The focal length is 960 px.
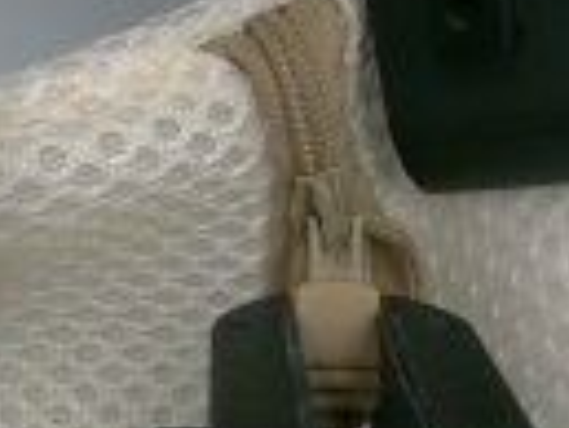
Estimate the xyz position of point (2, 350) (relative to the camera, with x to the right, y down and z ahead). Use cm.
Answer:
(-3.0, 1.4, 9.8)

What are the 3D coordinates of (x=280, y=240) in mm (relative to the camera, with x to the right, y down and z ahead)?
(-1, 3, 101)

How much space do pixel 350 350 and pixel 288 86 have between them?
2.7 cm

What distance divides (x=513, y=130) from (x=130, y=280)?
0.155 ft

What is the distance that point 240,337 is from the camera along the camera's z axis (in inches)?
3.58

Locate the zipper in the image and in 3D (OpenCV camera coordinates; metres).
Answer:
(302,72), at (0.002, -0.014, 0.100)

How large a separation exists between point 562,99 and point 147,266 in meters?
0.049

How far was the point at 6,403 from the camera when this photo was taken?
3.84 inches

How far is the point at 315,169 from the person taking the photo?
100mm

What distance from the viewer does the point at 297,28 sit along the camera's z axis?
3.97 inches

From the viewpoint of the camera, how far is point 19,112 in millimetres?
94

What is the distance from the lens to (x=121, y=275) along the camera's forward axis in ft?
0.324

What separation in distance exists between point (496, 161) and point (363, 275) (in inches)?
0.96

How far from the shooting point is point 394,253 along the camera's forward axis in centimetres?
10.7

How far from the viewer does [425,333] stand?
90 millimetres
